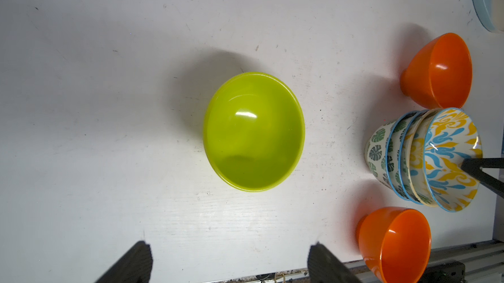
L/R offset to the top floral bowl at [449, 153]: Right 309 mm
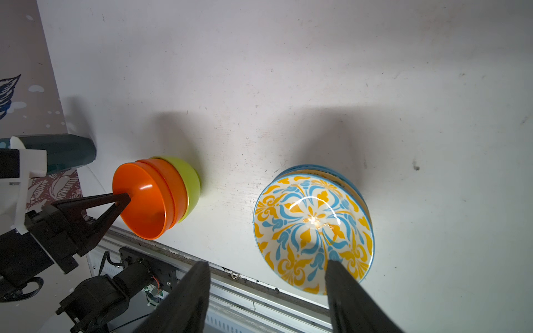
L/R offset to the lime green bowl at [190, 184]: Left 125 mm
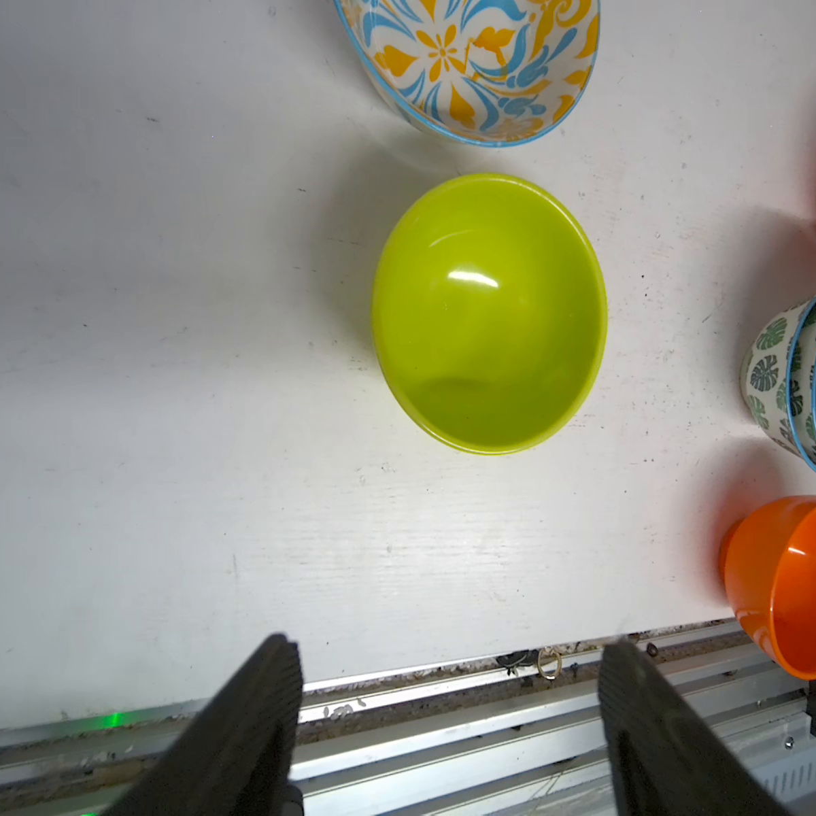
L/R offset to the lime green bowl at [487, 310]: Right 16 mm
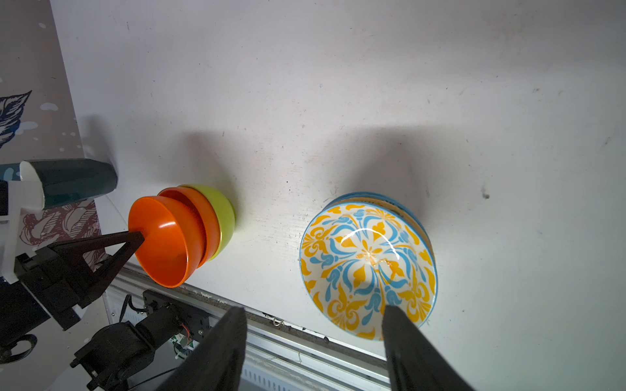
L/R offset to the orange bowl at [206, 223]: Left 139 mm
